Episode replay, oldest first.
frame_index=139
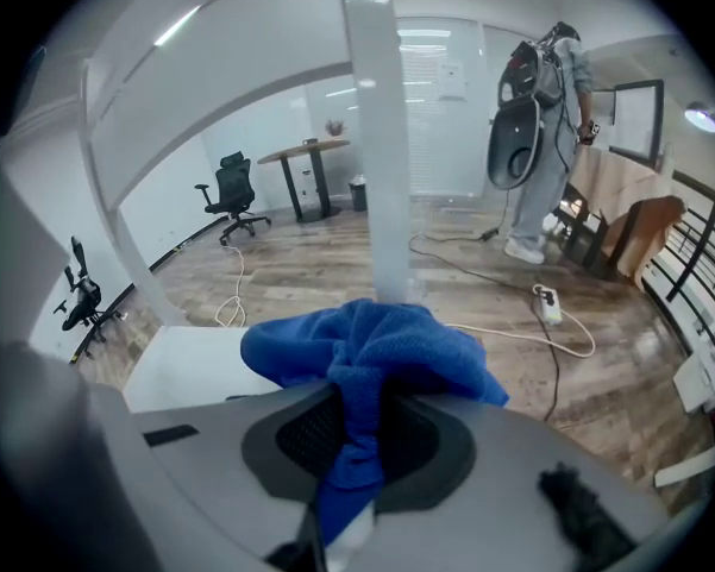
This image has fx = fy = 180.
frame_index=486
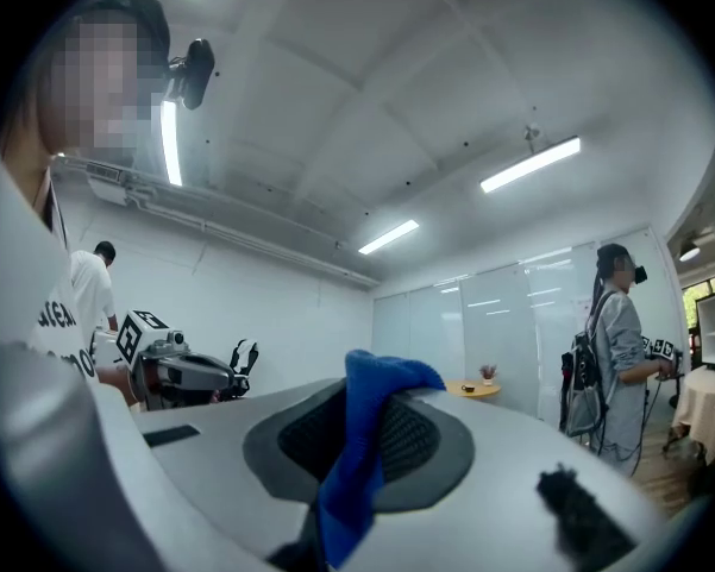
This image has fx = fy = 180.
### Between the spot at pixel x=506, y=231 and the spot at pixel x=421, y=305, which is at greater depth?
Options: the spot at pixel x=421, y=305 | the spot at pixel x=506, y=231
the spot at pixel x=421, y=305

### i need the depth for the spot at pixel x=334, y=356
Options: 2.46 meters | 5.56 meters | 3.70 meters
3.70 meters

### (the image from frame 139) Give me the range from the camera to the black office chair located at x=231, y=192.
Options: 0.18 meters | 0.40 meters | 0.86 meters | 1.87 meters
1.87 meters

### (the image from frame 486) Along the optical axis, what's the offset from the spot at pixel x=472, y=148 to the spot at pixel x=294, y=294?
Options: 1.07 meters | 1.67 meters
1.67 meters

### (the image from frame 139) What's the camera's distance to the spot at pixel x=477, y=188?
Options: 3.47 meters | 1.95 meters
1.95 meters

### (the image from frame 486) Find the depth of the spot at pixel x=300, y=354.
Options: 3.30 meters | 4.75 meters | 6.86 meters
3.30 meters

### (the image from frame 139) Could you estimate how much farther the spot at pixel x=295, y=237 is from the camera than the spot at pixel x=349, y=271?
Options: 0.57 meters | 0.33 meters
0.57 meters

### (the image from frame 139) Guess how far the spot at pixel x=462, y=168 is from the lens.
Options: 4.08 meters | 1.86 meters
1.86 meters

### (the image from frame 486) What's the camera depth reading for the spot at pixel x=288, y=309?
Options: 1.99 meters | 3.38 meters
3.38 meters

